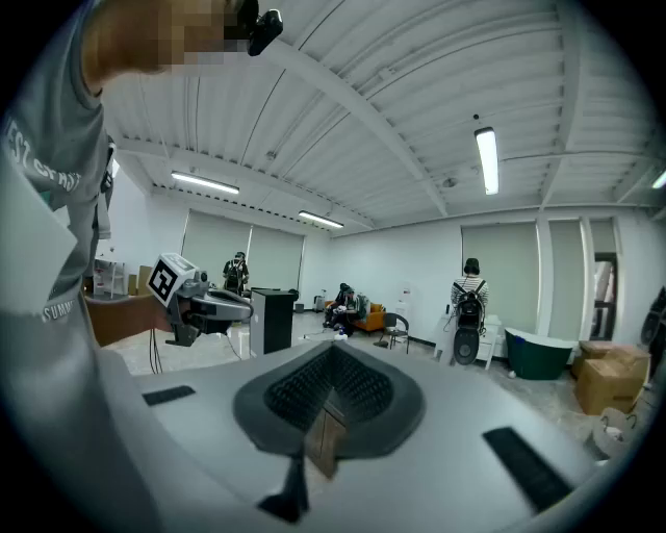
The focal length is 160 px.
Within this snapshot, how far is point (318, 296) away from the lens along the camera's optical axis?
5392mm

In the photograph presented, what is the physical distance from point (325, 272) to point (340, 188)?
3.291 m

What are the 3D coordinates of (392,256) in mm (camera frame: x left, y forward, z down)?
(-1509, 3736, -271)

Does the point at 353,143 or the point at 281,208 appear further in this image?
the point at 281,208

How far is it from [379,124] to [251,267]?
443.5 cm

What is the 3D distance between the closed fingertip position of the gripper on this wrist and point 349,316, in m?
3.604

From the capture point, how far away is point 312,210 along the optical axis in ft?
12.767

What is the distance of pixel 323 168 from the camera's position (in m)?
2.125

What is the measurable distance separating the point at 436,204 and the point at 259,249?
453.0 cm

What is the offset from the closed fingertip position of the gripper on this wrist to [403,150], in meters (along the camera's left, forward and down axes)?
(-0.774, 1.268, -1.313)

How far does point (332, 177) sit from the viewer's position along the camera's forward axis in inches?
92.36

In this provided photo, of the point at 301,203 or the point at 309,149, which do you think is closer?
the point at 309,149

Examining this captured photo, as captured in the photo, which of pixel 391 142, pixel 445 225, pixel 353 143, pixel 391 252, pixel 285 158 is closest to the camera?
pixel 391 142

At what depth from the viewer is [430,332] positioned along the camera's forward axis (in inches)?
111.11

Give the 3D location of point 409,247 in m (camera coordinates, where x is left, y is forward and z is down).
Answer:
(-1.815, 3.440, -0.476)

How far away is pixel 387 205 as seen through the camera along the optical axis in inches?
121.72

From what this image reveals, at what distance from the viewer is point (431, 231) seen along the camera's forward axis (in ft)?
10.133

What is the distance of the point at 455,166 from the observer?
5.052 feet

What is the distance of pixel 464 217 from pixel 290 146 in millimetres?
3387

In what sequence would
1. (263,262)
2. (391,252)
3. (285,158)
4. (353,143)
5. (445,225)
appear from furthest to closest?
(263,262)
(391,252)
(445,225)
(285,158)
(353,143)

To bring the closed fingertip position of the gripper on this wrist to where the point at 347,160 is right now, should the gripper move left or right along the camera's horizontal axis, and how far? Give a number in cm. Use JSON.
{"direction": "right", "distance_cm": 21.5}

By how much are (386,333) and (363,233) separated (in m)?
2.871

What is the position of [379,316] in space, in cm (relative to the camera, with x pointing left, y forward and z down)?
(-106.9, 337.3, 111.5)

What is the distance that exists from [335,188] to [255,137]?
5.146 ft

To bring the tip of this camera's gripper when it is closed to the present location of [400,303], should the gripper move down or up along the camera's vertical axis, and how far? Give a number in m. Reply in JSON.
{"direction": "down", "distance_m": 0.709}

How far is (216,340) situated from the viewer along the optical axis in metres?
2.268

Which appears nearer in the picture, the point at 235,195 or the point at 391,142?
the point at 391,142
